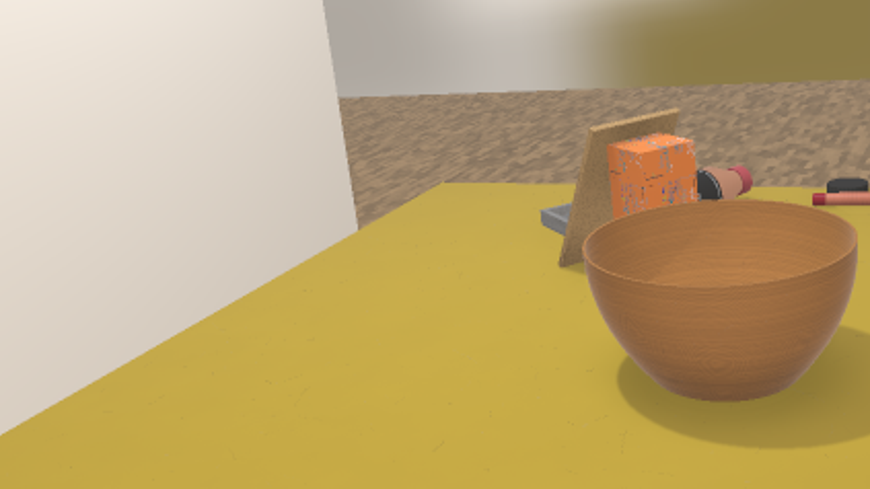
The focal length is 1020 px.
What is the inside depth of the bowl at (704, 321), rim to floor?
about 3.6 in
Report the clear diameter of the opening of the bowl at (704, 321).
about 6.9 in
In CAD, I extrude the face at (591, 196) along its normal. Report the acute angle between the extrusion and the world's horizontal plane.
about 29°
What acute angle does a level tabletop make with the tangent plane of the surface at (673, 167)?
about 90°
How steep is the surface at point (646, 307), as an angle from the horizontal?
about 83°
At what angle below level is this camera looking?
about 18°
